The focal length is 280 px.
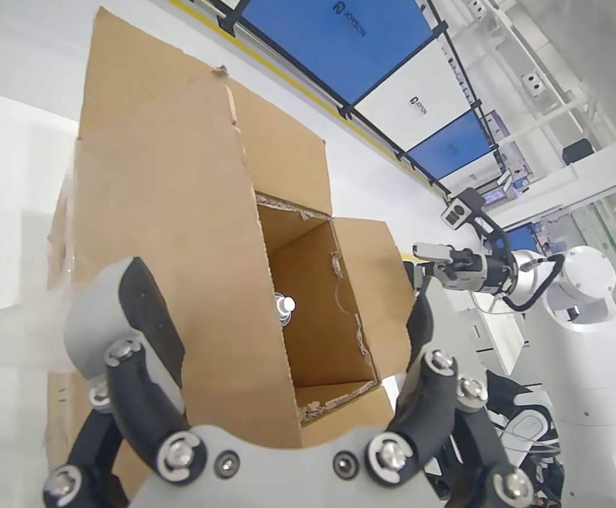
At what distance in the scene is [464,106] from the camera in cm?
357.2

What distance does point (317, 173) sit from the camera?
40.9cm

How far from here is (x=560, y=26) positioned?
15.050 feet

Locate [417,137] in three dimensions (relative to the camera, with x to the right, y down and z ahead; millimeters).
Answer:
(1424, -1523, 3841)

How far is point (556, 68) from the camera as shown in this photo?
496.7 cm

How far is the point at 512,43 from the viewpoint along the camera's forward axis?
4756mm

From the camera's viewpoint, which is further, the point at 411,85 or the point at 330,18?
the point at 411,85

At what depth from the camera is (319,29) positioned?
232.9 centimetres

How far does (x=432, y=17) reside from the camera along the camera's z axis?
8.249ft

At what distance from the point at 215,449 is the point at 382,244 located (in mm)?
447

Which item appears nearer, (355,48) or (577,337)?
(577,337)

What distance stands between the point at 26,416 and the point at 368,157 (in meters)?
3.288

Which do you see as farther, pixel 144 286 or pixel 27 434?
pixel 27 434

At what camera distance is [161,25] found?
1524 mm

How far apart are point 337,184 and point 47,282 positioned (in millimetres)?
2230

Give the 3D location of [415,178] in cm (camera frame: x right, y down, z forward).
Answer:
(154.0, -108.3, 423.9)

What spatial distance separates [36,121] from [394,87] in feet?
11.172

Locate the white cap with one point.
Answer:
[284,306]
